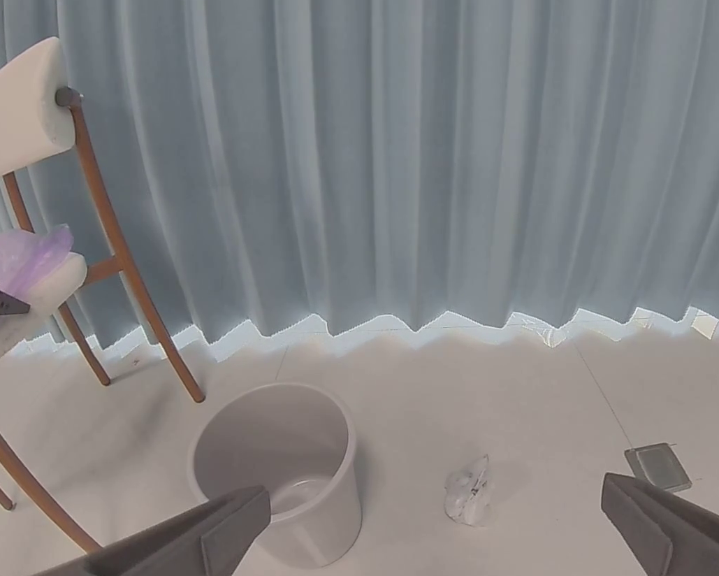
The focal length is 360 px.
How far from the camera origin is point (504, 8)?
1.896ft

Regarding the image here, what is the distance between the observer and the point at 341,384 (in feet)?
2.80

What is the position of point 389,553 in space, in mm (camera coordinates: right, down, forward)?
(31, 425, 498)

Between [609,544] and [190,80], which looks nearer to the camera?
[609,544]

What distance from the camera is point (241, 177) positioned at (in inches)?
31.37

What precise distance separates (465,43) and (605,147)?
15.06 inches

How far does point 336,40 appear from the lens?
656 millimetres

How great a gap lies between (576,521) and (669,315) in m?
0.76

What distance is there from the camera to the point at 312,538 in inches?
16.41

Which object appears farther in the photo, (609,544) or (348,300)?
(348,300)

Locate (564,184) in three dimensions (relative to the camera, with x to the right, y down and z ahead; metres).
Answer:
(0.465, -0.249, 0.737)

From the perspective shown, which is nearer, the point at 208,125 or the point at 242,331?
the point at 208,125

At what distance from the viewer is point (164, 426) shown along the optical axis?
796 millimetres

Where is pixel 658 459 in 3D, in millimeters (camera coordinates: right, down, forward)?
(579, 341, 510)

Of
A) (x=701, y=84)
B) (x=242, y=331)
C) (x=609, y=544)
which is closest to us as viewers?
(x=609, y=544)

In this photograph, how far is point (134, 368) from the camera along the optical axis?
99.4cm

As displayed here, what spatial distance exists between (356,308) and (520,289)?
44.5 cm

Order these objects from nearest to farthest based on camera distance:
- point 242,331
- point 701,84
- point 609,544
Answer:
point 609,544 → point 701,84 → point 242,331

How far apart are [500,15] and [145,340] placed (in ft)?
4.20

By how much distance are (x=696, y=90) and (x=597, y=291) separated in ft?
1.92

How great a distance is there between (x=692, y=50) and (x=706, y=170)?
303 mm

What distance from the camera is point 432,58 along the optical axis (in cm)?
63.6

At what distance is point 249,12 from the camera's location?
65.7cm
